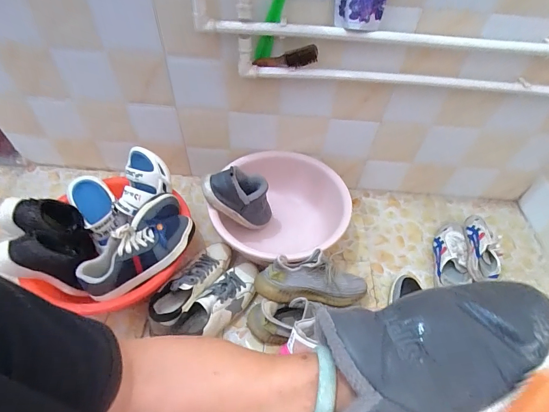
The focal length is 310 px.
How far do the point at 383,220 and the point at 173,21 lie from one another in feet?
2.637

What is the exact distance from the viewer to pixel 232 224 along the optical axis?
2.959ft

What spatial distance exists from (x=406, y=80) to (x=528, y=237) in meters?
0.686

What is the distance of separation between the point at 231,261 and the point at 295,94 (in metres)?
0.480

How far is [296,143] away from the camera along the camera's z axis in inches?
37.26

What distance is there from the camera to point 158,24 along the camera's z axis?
0.660 meters

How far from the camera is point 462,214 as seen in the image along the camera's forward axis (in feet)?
3.545

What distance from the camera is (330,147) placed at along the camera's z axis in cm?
96.3

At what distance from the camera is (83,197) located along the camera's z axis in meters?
0.778

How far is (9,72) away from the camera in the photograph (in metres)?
0.743

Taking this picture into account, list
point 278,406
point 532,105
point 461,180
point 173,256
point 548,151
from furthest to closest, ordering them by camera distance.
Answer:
1. point 461,180
2. point 548,151
3. point 532,105
4. point 173,256
5. point 278,406

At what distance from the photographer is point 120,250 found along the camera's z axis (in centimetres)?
66.6

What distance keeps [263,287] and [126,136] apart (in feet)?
1.950

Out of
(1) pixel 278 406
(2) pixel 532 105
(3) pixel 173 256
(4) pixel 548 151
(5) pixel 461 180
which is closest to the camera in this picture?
(1) pixel 278 406

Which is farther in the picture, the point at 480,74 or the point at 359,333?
the point at 480,74

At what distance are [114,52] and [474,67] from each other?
34.17 inches

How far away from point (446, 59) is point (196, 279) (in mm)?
791

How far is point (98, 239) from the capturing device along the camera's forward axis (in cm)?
77.9

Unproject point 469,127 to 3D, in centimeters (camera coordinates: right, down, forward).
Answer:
(55.6, -22.4, 89.8)

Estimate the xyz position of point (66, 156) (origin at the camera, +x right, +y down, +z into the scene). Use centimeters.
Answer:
(-65.2, -15.5, 98.7)

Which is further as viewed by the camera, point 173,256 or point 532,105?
point 532,105

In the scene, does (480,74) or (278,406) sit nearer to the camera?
(278,406)

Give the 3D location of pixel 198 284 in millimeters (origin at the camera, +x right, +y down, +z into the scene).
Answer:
(-184, 190, 761)
